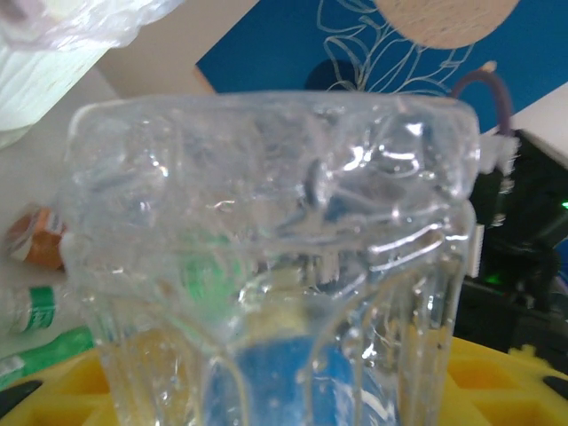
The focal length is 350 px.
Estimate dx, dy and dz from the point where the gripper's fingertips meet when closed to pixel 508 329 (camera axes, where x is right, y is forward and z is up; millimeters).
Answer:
(94, 54, -15)

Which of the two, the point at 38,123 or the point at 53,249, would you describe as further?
the point at 38,123

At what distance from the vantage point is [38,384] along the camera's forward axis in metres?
0.063

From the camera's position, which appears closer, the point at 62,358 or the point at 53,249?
the point at 62,358

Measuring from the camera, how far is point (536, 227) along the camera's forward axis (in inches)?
7.83

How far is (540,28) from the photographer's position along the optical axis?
526mm

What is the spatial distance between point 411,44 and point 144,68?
50.8 centimetres

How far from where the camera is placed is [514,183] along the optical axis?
0.643 feet

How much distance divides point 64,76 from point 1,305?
209 mm

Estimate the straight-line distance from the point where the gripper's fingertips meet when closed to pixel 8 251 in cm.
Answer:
36.6

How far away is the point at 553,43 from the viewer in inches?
20.75

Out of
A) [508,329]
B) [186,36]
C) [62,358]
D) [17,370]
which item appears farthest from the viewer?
[186,36]

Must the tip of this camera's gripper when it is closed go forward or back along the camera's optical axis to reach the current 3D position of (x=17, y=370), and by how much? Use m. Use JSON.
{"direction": "forward", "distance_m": 0.161}

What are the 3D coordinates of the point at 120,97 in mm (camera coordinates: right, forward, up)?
(-308, 650, 216)

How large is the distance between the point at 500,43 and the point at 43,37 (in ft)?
1.993

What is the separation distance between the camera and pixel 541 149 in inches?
7.41

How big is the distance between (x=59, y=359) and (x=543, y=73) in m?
0.724

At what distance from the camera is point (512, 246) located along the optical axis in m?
0.209

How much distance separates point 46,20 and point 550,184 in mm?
339

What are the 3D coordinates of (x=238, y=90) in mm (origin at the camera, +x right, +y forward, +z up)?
(-88, 668, 235)

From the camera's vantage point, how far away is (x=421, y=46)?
22.51 inches

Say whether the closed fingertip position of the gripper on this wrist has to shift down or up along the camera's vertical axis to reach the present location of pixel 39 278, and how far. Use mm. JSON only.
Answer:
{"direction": "down", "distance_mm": 32}

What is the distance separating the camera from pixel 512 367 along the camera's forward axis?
0.215ft

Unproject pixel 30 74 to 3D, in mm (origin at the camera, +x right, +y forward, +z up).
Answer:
(-218, 297, 119)

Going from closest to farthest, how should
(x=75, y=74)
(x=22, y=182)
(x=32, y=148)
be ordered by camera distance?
(x=75, y=74), (x=22, y=182), (x=32, y=148)

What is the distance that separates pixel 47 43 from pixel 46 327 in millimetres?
243

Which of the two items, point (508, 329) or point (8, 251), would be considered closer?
point (508, 329)
